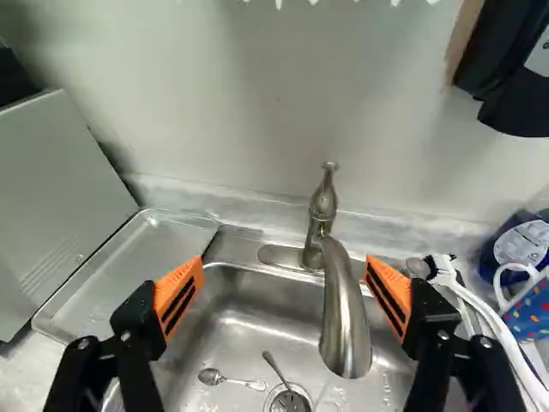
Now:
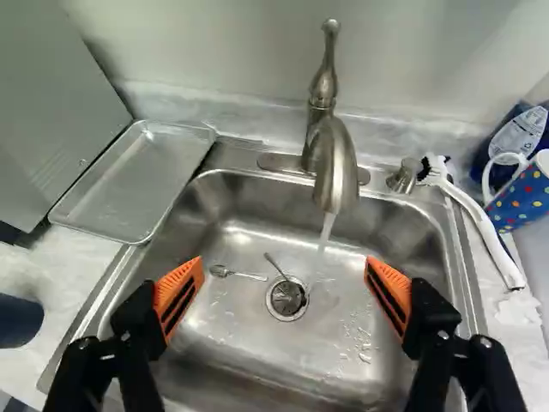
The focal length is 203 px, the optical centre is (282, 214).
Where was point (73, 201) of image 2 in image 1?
[61, 300]
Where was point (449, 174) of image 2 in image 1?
[457, 272]
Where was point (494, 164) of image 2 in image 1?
[504, 269]
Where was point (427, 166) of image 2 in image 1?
[434, 267]
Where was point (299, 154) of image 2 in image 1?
[300, 247]
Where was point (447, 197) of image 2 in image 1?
[459, 299]
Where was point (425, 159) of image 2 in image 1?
[429, 258]
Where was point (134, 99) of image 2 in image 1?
[142, 189]
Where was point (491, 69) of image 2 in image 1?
[484, 179]
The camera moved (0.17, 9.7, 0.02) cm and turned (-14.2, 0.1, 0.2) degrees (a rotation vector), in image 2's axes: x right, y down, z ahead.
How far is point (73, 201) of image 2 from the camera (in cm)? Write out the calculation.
Same point in image 1: (61, 300)
Lens distortion: too large to triangulate
Depth by eye ≈ 40.9 cm
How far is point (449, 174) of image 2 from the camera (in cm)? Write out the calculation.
Same point in image 1: (457, 272)
Lens distortion: small
With the camera's turn undone = (457, 272) rotated by (14.2, -0.1, -0.2) degrees = (450, 220)
Disparity in y = 220 - 174 = 46 px
Pixels from centre = 220 - 214 = 6 px
Depth = (focal length * move down - pixels from centre * move ahead) / disparity = (203 * 9.7 - 6 * 0.02) / 46 = (1969.1 - 0.12) / 46 = 1968.98 / 46 = 42.8 cm
